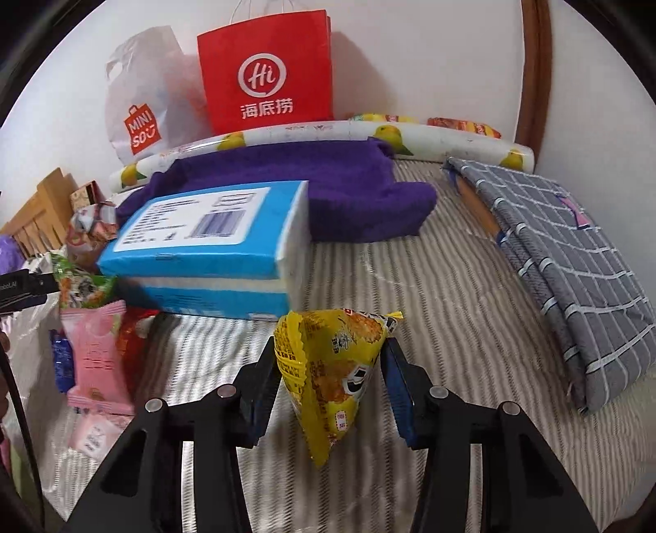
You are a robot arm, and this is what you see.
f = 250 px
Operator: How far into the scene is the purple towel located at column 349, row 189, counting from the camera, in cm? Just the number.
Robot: 27.9
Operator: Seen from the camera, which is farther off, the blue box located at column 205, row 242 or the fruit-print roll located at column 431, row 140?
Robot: fruit-print roll
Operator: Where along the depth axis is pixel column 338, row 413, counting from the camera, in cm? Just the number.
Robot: 9.0
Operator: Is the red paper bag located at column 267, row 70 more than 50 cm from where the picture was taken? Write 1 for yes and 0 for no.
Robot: 0
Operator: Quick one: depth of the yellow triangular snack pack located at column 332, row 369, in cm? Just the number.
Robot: 9.0
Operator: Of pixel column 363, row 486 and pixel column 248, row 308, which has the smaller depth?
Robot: pixel column 363, row 486
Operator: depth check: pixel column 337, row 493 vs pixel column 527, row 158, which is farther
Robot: pixel column 527, row 158
